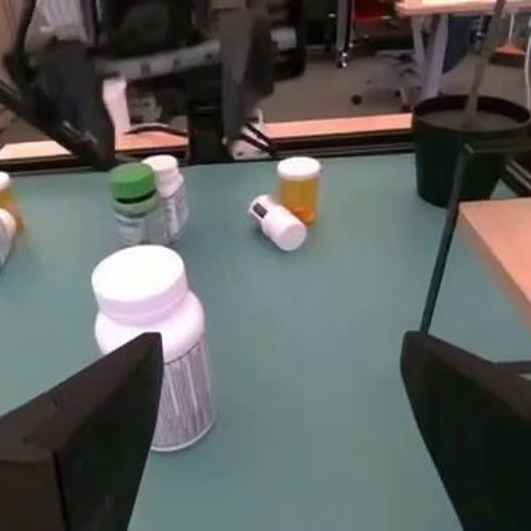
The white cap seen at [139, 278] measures 4.8 cm across.
